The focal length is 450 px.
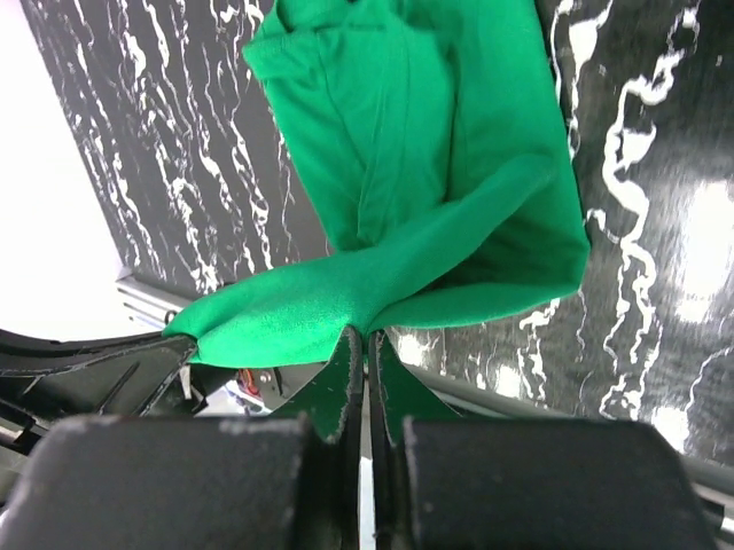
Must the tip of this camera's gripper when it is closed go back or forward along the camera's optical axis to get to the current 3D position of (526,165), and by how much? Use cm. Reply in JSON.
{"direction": "forward", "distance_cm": 10.4}

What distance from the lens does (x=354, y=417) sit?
8.0 cm

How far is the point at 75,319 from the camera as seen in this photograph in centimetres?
73.2

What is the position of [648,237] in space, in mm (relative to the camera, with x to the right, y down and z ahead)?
(158, -24, 254)

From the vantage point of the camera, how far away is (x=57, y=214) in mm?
673

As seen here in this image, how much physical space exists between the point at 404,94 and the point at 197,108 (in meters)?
0.253

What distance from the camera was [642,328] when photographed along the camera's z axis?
0.910 feet

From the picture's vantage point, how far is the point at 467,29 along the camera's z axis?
258 millimetres

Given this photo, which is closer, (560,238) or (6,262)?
(560,238)

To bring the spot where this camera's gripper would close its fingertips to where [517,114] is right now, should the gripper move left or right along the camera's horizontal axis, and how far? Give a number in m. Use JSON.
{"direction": "right", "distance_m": 0.087}

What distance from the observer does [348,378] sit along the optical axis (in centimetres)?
9.9

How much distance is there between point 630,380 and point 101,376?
1.107 feet

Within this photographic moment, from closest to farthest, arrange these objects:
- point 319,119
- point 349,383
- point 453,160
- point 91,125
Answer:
point 349,383 < point 453,160 < point 319,119 < point 91,125

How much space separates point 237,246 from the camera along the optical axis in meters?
0.506

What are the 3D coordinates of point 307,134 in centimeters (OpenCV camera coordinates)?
(-5.0, -11.3, 34.9)

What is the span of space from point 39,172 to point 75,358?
0.525 m

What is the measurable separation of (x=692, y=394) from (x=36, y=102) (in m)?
0.817

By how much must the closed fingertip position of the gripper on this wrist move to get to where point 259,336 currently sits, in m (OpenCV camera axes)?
(-0.053, 0.008, 0.072)

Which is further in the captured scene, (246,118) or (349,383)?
(246,118)

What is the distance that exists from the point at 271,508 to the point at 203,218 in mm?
535

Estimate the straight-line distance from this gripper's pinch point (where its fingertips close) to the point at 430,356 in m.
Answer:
0.260

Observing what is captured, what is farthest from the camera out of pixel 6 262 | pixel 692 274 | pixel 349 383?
pixel 6 262

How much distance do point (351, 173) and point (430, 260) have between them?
190 mm

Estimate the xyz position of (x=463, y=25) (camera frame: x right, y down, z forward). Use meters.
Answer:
(0.053, -0.147, 0.258)

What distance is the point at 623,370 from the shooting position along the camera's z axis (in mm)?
296

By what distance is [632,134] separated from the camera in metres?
0.237
